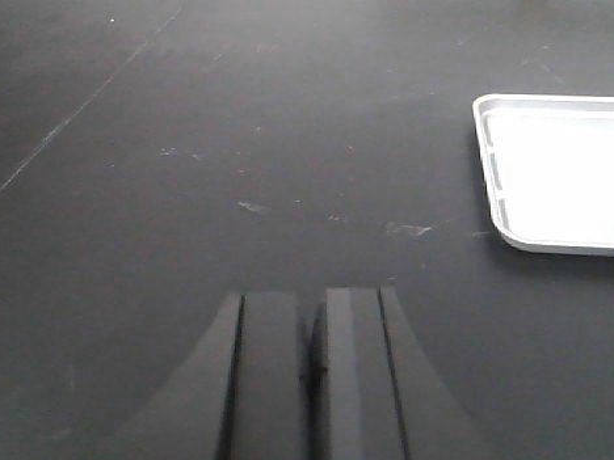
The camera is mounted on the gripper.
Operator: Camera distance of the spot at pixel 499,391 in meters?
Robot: 0.261 meters
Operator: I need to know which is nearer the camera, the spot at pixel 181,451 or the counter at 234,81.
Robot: the spot at pixel 181,451
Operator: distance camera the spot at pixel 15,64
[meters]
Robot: 0.501 meters
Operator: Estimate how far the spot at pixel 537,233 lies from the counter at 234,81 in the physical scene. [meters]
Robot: 0.249 meters
